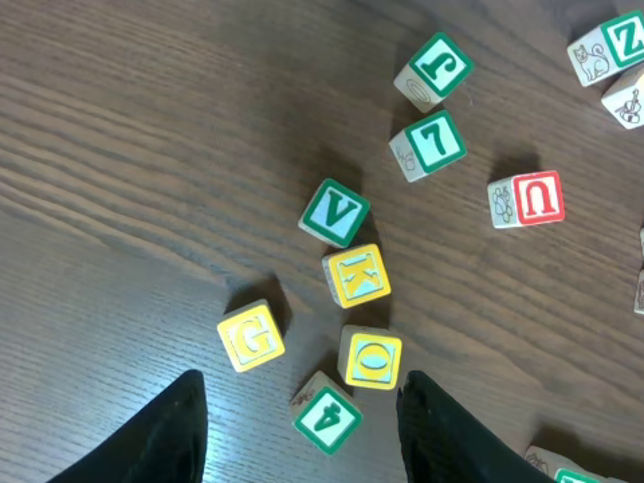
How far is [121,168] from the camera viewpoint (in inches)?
10.29

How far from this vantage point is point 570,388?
29.8 cm

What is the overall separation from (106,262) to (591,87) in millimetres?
339

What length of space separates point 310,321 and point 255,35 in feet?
0.606

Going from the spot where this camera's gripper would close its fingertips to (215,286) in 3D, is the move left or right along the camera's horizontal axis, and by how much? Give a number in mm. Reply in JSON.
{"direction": "left", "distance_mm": 60}

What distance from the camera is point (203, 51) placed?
0.886 feet

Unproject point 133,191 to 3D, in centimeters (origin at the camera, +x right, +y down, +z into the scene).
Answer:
(-11.6, -3.1, 26.2)

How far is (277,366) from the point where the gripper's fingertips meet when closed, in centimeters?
18.3

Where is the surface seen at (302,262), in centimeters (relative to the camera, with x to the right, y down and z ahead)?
(-1.3, 1.3, 27.5)

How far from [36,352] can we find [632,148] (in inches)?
16.14

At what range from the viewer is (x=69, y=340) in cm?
25.5

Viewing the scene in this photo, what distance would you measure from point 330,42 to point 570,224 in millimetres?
201

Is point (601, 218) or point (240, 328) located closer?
point (240, 328)

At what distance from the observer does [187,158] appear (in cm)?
26.7

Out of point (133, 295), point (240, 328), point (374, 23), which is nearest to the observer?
point (240, 328)

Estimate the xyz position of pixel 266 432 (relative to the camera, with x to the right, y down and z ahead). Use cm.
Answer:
(-3.5, 11.9, 27.0)

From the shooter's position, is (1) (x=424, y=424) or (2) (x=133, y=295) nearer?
(1) (x=424, y=424)

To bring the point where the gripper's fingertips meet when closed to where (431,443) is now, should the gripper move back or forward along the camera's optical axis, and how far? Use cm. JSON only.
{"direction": "back", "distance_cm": 2.1}

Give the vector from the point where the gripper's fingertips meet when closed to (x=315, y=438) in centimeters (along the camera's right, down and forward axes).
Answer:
(0.2, 7.7, 14.9)

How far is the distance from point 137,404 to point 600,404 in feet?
0.993

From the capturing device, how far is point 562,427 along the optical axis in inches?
11.67

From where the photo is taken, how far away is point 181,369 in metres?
0.264

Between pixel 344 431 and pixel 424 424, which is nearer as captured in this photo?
pixel 424 424

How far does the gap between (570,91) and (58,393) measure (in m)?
0.384

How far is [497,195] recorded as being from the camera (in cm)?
28.1

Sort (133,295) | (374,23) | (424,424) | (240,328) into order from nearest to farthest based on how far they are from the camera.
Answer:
(424,424) < (240,328) < (133,295) < (374,23)

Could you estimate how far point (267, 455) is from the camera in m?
0.270
